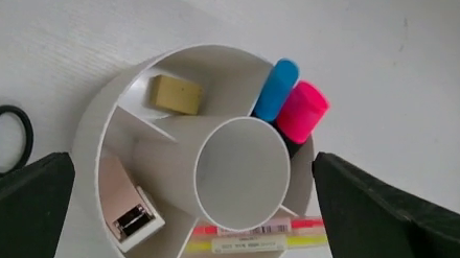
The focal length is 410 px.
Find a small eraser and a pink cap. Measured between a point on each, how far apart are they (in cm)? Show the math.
Small eraser: at (171, 94), depth ~ 28.5 cm
Pink cap: at (304, 108), depth ~ 25.4 cm
Gap across the image ~ 8.6 cm
Depth gap = 28.5 - 25.4 = 3.1 cm
Straight-line distance = sqrt(gap across the image**2 + depth gap**2) = sqrt(8.6**2 + 3.1**2) = 9.1 cm
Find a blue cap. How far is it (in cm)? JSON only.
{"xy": [281, 79], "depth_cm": 24.2}
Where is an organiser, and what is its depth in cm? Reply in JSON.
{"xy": [209, 64], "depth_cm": 27.4}
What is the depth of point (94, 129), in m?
0.22
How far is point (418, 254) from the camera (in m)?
0.08
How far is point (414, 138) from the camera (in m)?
0.48
